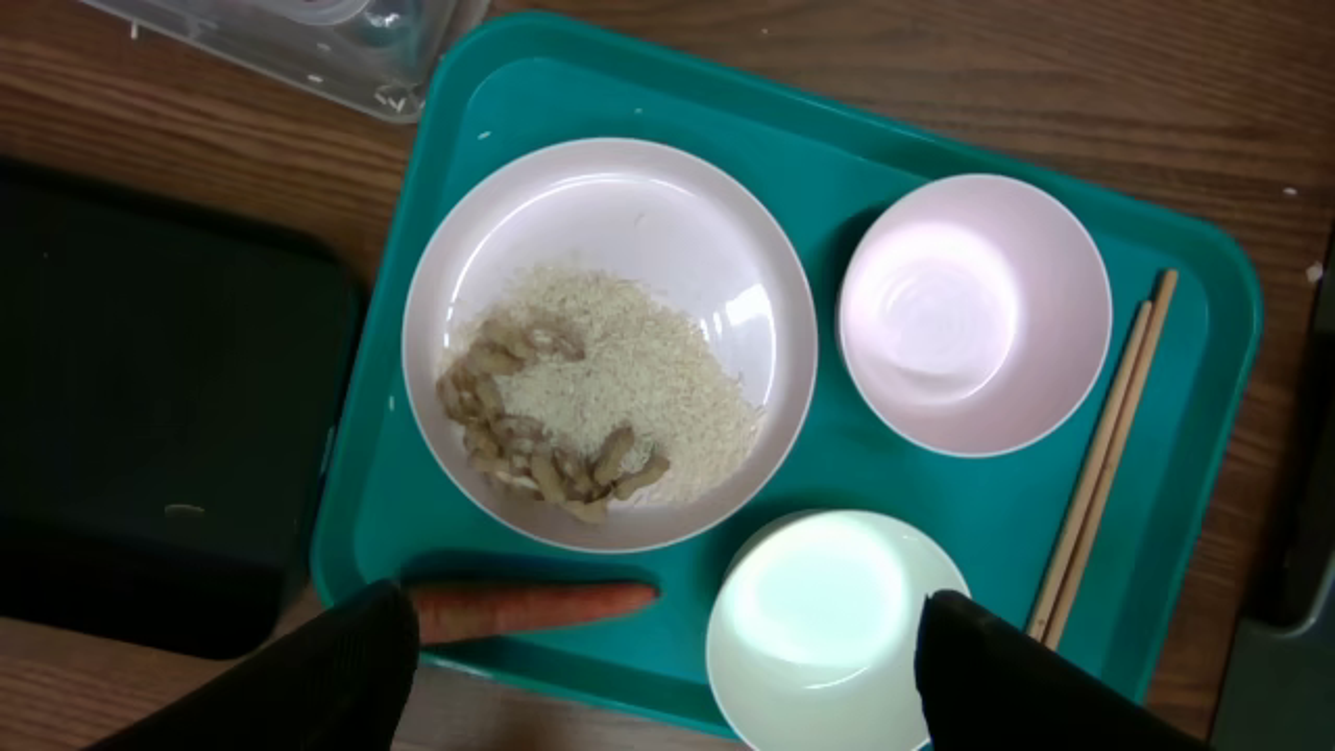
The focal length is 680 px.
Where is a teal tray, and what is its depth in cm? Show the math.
Position in the image: (549, 82)
Edges: (373, 302), (1189, 549)
Size in the image = √((1189 − 373)² + (549 − 302)²) = 853 px
Physical size ≈ 40.9 cm
Depth = focal length × physical size / size in the image = 680 × 40.9 / 853 = 32.6 cm
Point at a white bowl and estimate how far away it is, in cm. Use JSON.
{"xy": [975, 299], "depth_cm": 32.7}
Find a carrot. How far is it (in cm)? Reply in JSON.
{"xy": [466, 612], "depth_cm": 30.2}
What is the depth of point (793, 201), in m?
0.324
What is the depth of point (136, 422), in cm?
31.3
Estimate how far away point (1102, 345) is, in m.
0.288
